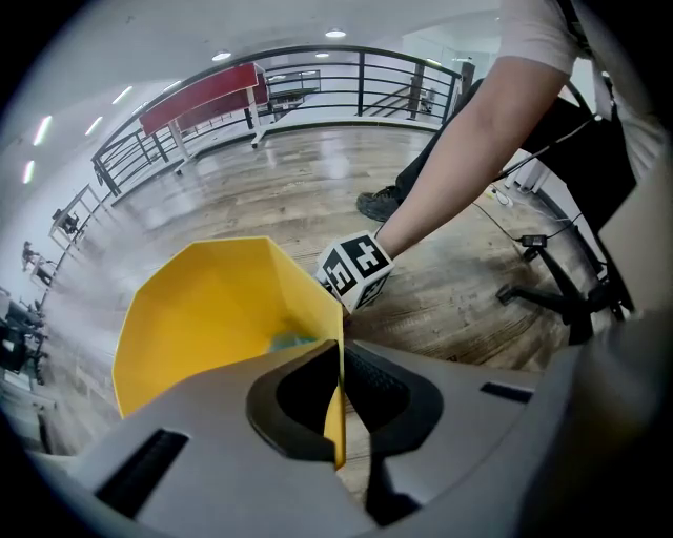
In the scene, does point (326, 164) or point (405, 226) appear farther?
point (326, 164)

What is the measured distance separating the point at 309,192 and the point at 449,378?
0.76 m

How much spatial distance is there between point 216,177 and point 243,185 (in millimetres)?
411

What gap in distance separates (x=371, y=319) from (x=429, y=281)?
0.694ft

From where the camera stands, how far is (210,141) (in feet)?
4.68

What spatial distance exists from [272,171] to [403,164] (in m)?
0.82

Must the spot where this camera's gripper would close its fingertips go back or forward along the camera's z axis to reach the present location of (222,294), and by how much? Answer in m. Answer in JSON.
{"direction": "forward", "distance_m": 0.061}

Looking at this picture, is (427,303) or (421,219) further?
(427,303)

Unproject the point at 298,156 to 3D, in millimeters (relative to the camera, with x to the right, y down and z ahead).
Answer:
(-272, -772, 972)

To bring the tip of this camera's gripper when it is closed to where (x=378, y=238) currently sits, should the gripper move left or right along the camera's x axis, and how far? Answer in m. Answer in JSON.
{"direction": "right", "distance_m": 0.058}

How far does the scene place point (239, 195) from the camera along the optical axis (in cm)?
70.4

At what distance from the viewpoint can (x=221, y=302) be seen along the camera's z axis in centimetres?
17.2

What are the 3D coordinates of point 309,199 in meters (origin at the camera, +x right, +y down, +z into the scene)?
(-0.118, -0.288, 0.653)

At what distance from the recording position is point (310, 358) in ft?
0.25

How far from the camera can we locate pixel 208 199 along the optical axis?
2.364ft

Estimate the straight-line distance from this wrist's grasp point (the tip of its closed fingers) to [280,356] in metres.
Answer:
0.05

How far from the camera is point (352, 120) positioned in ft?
5.08

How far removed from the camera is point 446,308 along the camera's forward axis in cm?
37.5

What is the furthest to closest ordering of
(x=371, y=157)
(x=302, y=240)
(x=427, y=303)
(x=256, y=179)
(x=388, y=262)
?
(x=371, y=157) → (x=256, y=179) → (x=302, y=240) → (x=427, y=303) → (x=388, y=262)

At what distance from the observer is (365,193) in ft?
1.95

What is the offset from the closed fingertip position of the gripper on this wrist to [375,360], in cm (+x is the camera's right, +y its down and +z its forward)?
(1.2, -0.3, -3.6)

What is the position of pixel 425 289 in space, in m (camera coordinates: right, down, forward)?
(0.248, 0.068, 0.409)

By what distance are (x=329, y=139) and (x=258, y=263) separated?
5.045 ft

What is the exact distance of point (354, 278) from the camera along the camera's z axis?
17.9cm

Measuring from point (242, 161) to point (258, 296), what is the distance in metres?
1.36

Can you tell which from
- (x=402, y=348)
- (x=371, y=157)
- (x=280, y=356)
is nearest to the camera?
(x=280, y=356)
